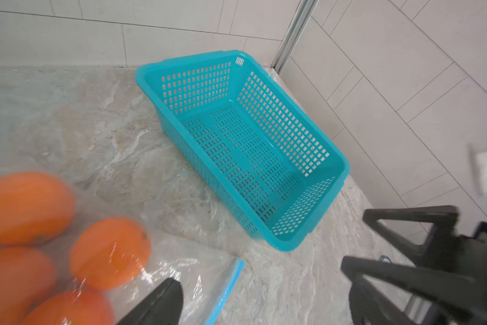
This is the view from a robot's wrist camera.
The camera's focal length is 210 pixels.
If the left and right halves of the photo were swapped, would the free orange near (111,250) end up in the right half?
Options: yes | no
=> yes
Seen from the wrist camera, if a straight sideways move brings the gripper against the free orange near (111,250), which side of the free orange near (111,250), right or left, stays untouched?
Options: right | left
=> left
